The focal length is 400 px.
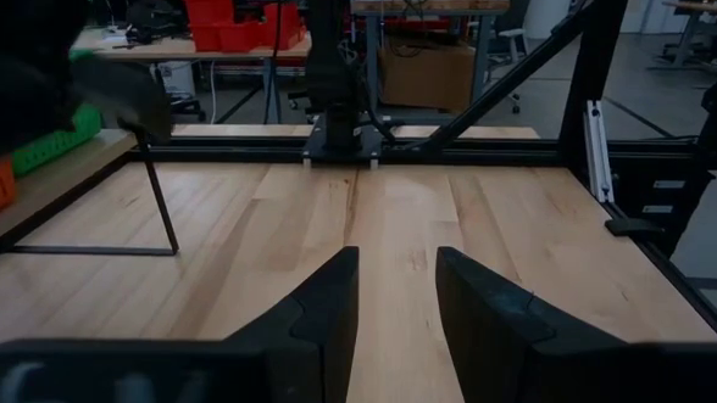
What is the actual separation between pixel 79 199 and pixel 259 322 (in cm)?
63.3

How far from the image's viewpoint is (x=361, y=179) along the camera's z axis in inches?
23.79

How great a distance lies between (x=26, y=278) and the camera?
42.0 centimetres

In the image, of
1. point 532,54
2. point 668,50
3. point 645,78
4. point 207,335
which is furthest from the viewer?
point 668,50

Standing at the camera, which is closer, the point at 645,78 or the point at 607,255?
the point at 607,255

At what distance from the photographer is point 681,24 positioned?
5173 mm

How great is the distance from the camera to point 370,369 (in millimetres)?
313

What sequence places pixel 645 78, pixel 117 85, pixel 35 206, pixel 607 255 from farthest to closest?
1. pixel 645 78
2. pixel 607 255
3. pixel 35 206
4. pixel 117 85

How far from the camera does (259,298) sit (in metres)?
0.385

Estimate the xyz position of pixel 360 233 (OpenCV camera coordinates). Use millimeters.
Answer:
(2, 38, 478)

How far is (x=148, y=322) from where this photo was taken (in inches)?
14.24

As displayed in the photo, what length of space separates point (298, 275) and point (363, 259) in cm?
7.3

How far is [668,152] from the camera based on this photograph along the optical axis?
24.21 inches

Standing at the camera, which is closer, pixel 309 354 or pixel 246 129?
pixel 309 354

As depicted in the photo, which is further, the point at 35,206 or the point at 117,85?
the point at 35,206

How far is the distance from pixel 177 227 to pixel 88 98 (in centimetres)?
32.6

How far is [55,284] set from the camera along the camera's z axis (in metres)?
0.409

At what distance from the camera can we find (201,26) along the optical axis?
80.07 inches

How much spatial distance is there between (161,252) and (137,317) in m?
0.101

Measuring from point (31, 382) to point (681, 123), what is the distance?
417.0 cm

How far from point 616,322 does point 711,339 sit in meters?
0.073

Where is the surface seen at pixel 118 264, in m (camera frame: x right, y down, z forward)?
(-0.261, 0.069, 0.435)

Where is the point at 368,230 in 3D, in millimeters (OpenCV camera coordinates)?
(13, 36, 483)
